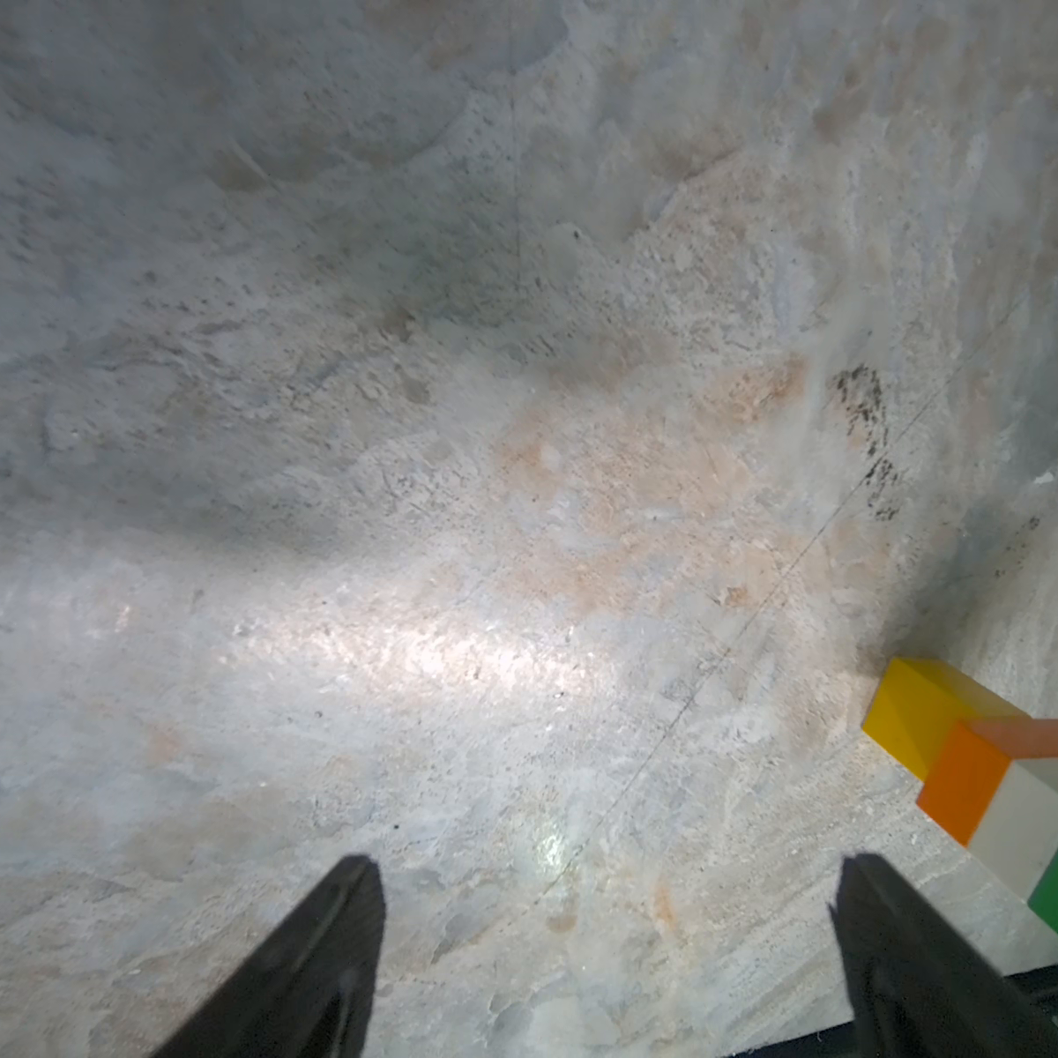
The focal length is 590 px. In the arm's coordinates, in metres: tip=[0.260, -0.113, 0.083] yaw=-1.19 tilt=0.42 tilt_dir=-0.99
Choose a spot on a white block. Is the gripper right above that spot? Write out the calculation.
White block: at (1057, 816)
Going straight down, the gripper lands at: (497, 638)
Gap right in the image ≈ 0.136 m
Gap up in the image ≈ -0.046 m
Image right, in the arm's axes = (cos(yaw), sin(yaw)) = (cos(-1.19), sin(-1.19)) = (0.372, -0.928)
Image up, in the arm's axes = (-sin(yaw), cos(yaw)) = (0.928, 0.372)
Move = gap right × image right + gap up × image up = 0.136 × (0.372, -0.928) + (-0.046) × (0.928, 0.372) = (0.008, -0.143) m
Target = tip + move = (0.260, -0.113) + (0.008, -0.143) = (0.268, -0.256) m
Distance to move = √(0.008² + (-0.143)²) = 0.143 m
Lined up (within 0.02 m)? 0.143 ≥ 0.02, so no
